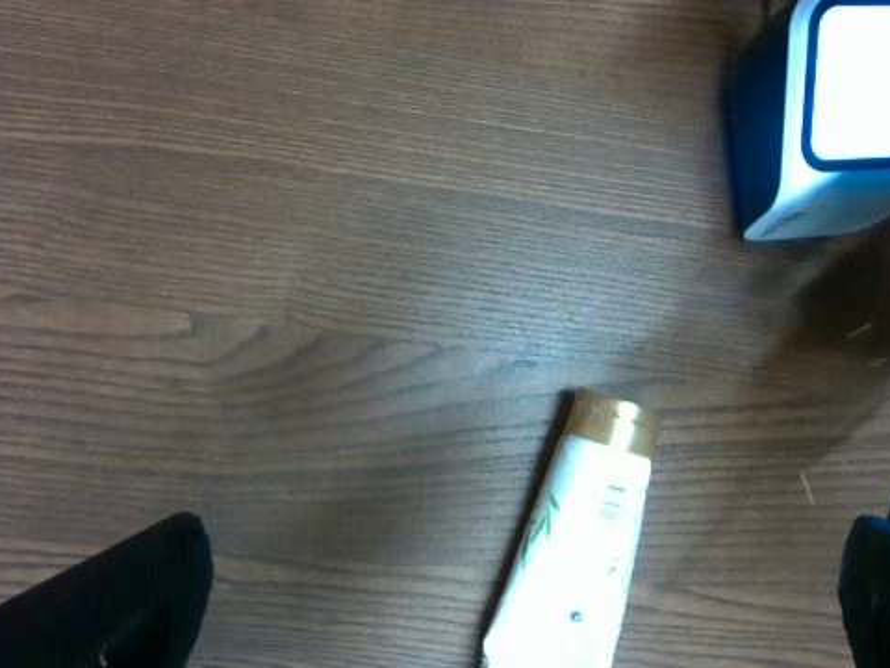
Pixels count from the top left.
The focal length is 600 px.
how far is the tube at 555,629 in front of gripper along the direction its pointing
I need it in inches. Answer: 5.3in from the fingertips.
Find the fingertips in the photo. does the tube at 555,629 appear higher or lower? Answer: In the photo, the tube at 555,629 appears lower than the fingertips.
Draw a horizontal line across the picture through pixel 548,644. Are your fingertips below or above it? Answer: In the picture, the fingertips are above pixel 548,644.
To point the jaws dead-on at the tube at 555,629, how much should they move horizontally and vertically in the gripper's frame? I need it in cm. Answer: Shift 1.9cm right and 19.1cm down.
